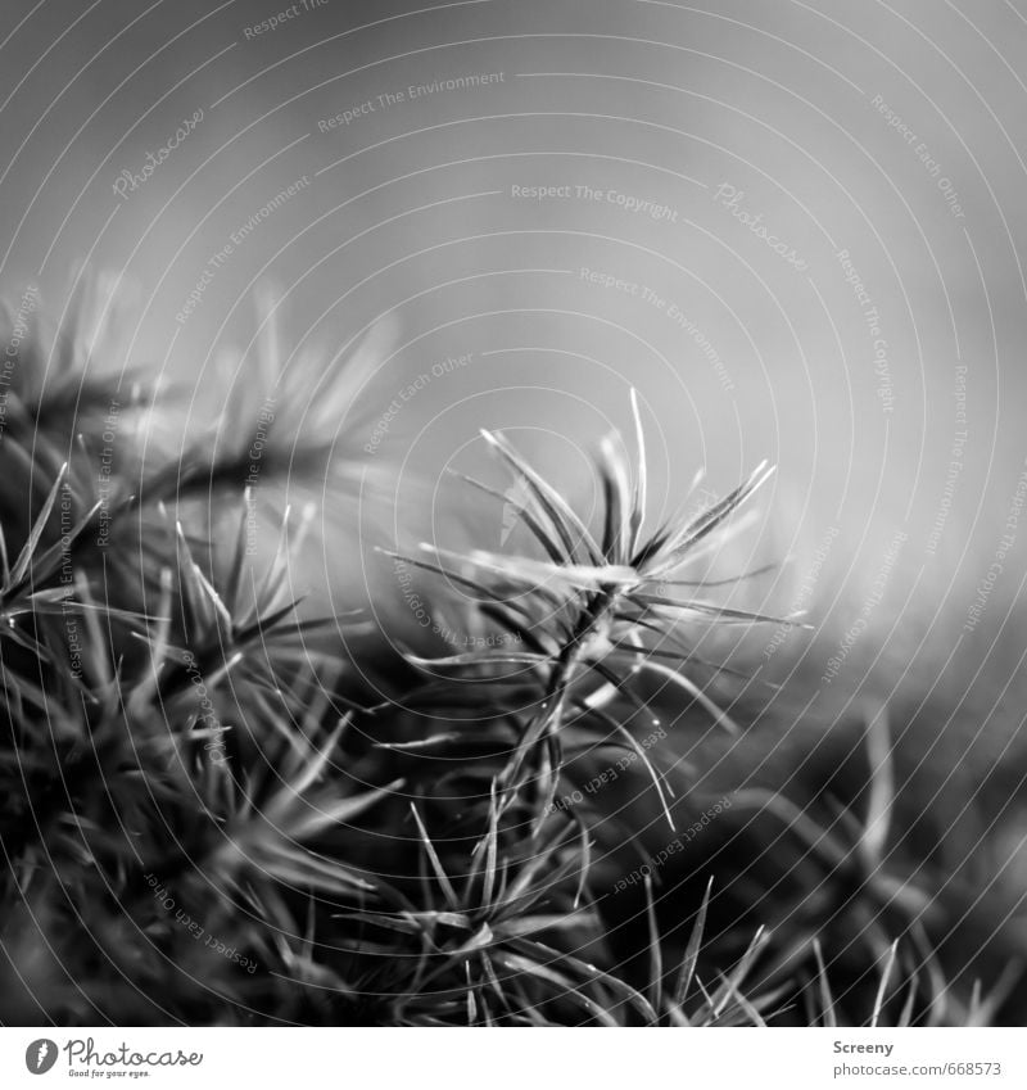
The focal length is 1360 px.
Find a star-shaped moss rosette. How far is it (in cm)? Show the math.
Position in the image: (584, 607)
Edges: (500, 781), (761, 465)
Apparent size = sqrt((761 - 500)^2 + (781 - 465)^2) = 410 px
True size ≈ 1.7 cm
Depth = focal length * true size / apparent size = 1360 * 1.7 / 410 = 5.6 cm
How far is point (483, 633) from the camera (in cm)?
5.6
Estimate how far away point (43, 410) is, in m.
0.057
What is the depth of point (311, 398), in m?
0.057
